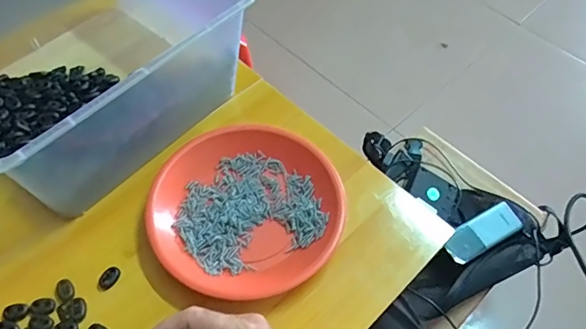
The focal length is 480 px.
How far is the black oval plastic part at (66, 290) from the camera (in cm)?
44.7
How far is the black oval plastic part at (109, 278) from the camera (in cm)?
45.3
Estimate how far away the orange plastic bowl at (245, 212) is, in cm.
48.5
